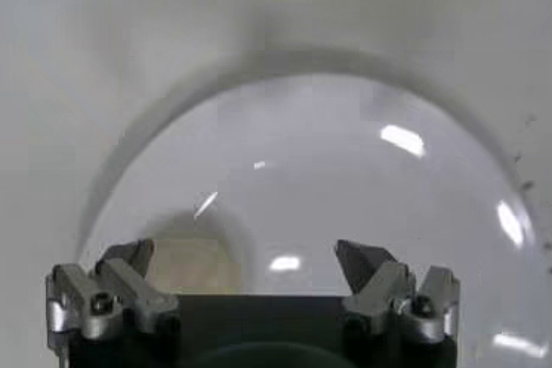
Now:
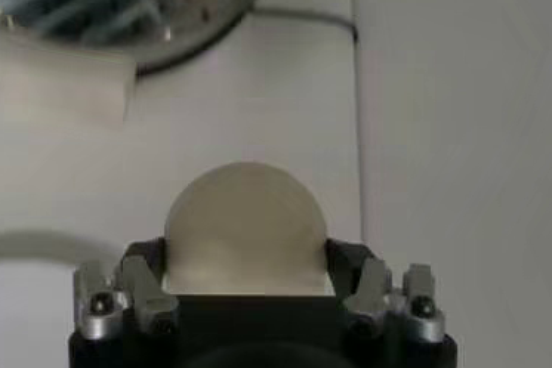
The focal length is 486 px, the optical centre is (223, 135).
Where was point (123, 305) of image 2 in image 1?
on the gripper
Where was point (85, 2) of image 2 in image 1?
out of view
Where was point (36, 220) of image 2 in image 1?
[342, 39]
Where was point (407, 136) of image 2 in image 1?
out of view
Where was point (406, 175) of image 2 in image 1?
out of view
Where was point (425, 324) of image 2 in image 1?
on the gripper
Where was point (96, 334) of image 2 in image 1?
on the gripper
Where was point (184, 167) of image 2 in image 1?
out of view
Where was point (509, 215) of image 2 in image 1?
out of view
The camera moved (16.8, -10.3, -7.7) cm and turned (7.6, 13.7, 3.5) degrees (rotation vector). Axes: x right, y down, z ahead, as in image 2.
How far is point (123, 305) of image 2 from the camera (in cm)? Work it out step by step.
In image 1: it moves with the camera, so can't triangulate
Estimated depth ≈ 15.3 cm
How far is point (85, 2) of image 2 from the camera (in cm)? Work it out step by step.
In image 1: out of view, so can't triangulate
Estimated depth ≈ 34.2 cm
